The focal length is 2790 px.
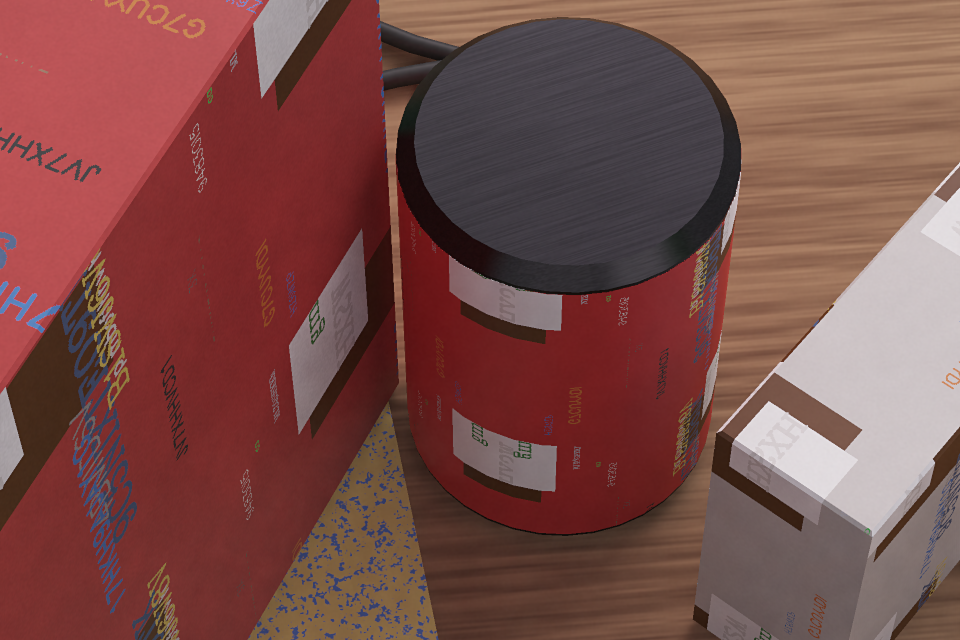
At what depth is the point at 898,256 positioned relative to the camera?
23.93 inches

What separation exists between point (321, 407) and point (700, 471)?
10.0 cm

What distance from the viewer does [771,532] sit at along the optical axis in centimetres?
59.7

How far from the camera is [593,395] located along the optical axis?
0.611 meters

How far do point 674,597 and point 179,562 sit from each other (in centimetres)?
13.2

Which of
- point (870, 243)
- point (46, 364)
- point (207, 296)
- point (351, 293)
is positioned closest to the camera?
point (46, 364)

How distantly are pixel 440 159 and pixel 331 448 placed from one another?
0.094 meters

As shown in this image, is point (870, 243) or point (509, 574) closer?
point (509, 574)

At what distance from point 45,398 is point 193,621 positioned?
0.441ft

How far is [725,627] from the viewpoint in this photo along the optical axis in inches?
25.36

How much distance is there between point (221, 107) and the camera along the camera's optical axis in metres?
0.509

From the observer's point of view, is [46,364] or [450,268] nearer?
[46,364]

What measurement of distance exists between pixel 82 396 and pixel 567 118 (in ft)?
0.476

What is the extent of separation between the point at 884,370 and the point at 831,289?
0.116 m

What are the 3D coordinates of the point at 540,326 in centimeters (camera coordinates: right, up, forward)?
(1.3, -0.1, 58.8)

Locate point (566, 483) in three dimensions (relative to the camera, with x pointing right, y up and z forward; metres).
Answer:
(0.020, -0.038, 0.641)

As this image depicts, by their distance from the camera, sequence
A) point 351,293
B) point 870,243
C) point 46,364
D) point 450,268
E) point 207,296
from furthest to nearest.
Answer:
point 870,243, point 351,293, point 450,268, point 207,296, point 46,364

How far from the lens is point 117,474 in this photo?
529 mm

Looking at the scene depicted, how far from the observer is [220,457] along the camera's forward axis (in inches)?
22.92

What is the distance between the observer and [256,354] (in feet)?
1.901

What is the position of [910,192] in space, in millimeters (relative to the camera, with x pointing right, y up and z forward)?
(111, 33, 723)

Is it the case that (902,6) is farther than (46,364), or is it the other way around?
(902,6)

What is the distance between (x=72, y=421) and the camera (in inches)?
19.62
